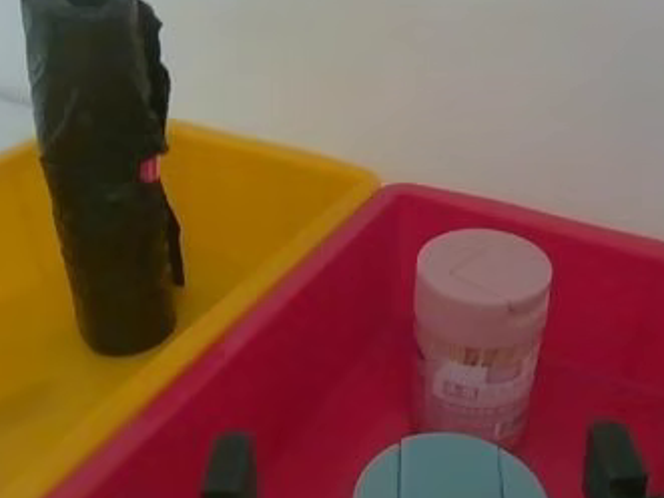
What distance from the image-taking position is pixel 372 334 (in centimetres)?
37.0

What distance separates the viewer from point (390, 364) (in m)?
0.36

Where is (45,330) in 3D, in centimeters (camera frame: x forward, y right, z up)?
(39.1, -13.9, -4.0)

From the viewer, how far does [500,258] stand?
0.954 ft

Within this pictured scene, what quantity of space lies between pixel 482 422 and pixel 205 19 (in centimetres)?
33.5

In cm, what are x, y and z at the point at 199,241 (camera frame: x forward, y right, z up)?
(43.9, -7.2, 0.3)

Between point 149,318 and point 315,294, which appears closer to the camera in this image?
point 315,294

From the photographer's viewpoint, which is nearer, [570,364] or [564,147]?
[570,364]

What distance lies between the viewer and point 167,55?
1.798 feet

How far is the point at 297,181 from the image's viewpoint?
1.296ft

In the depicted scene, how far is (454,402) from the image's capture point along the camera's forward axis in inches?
11.57

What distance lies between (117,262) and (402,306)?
5.25 inches

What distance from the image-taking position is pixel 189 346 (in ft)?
0.89

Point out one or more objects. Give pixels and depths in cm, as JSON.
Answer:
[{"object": "pink jar", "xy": [478, 334], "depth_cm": 27.6}]

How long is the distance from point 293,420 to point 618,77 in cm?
23.6

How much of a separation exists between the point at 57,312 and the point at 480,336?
0.745 feet

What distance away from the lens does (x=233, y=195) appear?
16.49 inches

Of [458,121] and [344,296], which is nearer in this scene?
[344,296]
